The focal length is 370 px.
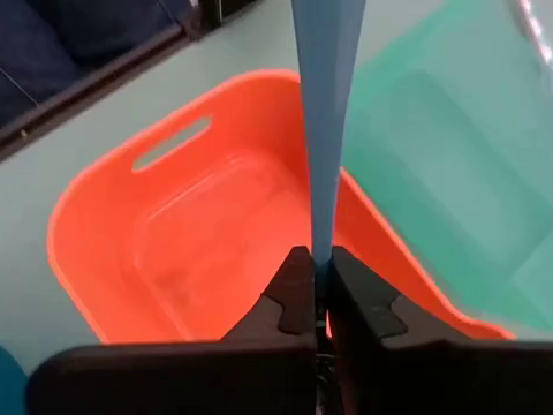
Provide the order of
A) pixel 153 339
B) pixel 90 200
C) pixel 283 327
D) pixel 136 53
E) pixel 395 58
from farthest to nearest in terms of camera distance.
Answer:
1. pixel 395 58
2. pixel 136 53
3. pixel 153 339
4. pixel 90 200
5. pixel 283 327

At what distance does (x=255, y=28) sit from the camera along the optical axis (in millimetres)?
276

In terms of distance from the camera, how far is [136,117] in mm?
247

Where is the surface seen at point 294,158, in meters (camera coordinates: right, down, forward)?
(0.011, -0.031, 0.238)

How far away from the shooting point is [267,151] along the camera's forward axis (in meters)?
0.239

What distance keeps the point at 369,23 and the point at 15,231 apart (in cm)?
28.6

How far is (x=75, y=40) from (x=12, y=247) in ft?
0.632

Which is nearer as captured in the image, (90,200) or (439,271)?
(90,200)

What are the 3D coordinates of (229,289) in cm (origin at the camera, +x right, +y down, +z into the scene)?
(-2.8, 5.0, 22.9)

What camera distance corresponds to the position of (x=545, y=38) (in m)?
0.321

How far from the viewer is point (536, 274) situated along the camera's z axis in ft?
0.887

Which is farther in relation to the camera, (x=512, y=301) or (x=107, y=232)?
(x=512, y=301)

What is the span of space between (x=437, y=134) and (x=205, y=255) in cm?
19.1

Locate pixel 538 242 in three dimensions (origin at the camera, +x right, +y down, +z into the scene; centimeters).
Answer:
(19.3, 2.6, 27.6)

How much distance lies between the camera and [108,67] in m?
0.250

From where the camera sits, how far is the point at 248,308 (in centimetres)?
22.8

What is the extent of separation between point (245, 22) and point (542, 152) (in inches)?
9.83

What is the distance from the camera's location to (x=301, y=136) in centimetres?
22.1

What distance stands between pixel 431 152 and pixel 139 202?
0.674ft

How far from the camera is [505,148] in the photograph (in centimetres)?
28.9

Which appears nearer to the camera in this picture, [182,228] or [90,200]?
[90,200]

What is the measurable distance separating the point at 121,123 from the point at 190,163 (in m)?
0.067

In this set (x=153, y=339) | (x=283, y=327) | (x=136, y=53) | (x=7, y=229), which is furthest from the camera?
(x=136, y=53)
